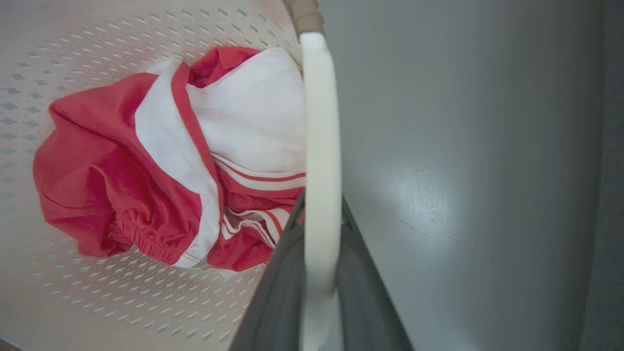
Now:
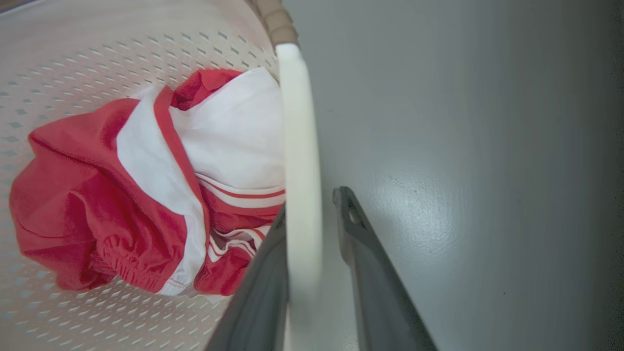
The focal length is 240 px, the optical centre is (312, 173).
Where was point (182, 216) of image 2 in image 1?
[198, 195]
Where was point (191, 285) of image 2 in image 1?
[204, 259]
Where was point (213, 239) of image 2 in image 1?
[227, 217]
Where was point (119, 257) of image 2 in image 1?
[137, 230]
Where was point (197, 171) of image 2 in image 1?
[212, 151]
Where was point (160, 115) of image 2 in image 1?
[177, 92]
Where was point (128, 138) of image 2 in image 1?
[146, 114]
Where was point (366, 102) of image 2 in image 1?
[387, 87]
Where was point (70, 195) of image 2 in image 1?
[90, 168]
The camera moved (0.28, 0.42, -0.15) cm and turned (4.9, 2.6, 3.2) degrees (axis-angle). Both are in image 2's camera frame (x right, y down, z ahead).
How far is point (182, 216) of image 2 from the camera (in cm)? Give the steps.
Same point in image 1: (198, 195)
Lens distortion: small
With the camera's turn undone = (198, 195) rotated by (-4.9, -2.6, -3.2) degrees = (185, 224)
Parallax in y = 224 - 216 = 8 px, too small to triangulate
Estimated depth: about 18.5 cm
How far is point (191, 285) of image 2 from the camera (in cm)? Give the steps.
Same point in image 1: (204, 259)
Lens distortion: small
With the camera's turn undone = (204, 259) rotated by (-4.9, -2.6, -3.2) degrees = (192, 292)
Parallax in y = 292 - 285 = 7 px, too small to triangulate
Estimated depth: about 20.1 cm
